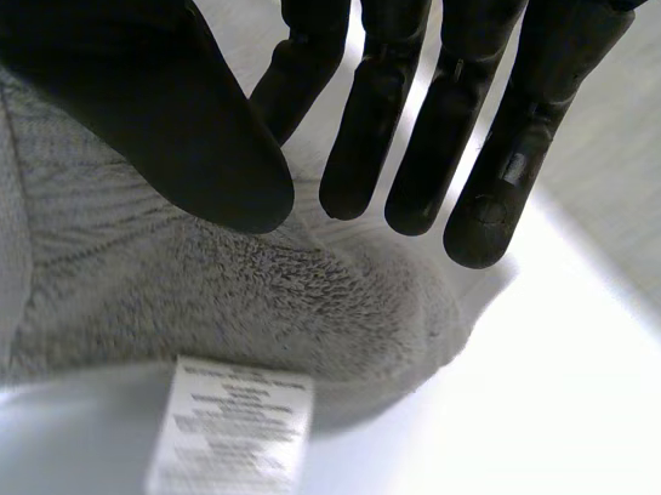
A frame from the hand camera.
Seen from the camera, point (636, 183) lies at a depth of 54.9 cm.
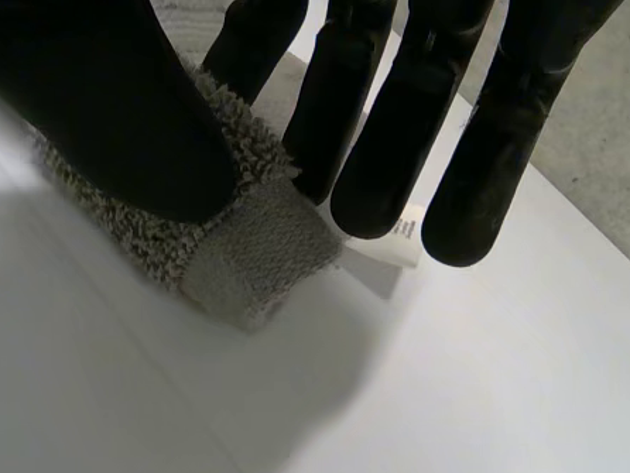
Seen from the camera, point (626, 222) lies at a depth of 55.6 cm.
